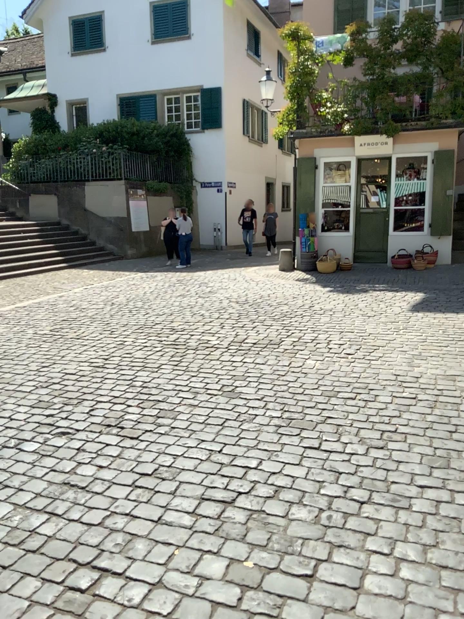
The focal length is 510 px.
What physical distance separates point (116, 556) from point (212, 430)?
4.43ft

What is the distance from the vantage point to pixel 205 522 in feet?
8.35

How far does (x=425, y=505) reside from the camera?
2600 mm

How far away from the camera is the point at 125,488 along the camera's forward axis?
2.88 m

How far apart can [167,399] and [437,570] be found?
253cm

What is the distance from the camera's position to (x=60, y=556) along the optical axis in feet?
7.70

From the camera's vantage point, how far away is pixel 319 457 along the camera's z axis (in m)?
3.11

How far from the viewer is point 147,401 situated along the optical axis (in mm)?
4207

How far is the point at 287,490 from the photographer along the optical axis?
2.77 m

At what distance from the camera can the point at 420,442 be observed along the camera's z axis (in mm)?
3256

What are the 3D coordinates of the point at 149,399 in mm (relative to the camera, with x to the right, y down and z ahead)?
(-689, 756, 4254)

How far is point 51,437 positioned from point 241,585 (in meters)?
1.97

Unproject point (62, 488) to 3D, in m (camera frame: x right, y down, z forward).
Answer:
(-0.97, 1.02, 2.91)

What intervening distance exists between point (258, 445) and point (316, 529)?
0.91m

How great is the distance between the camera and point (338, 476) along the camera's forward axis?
289 cm

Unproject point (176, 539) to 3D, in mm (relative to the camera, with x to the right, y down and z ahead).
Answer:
(-268, 1096, 2432)
